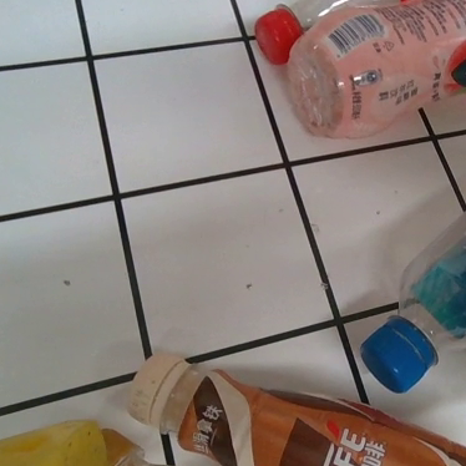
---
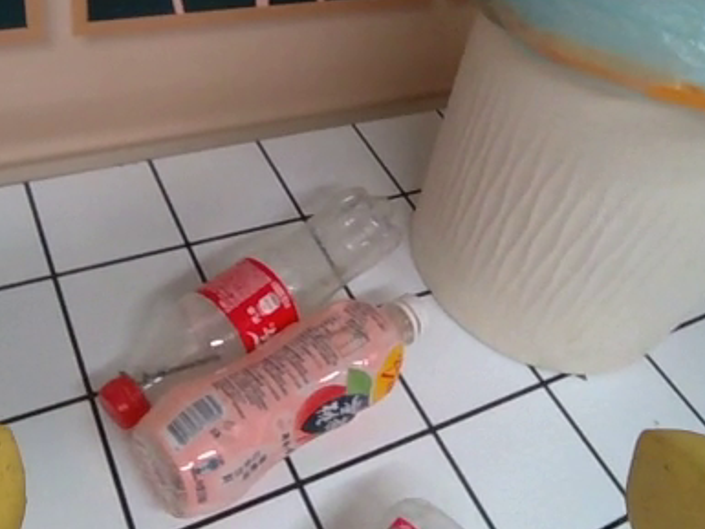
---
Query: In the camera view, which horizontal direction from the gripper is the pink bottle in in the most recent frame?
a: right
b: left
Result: b
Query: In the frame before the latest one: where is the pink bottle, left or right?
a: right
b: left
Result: a
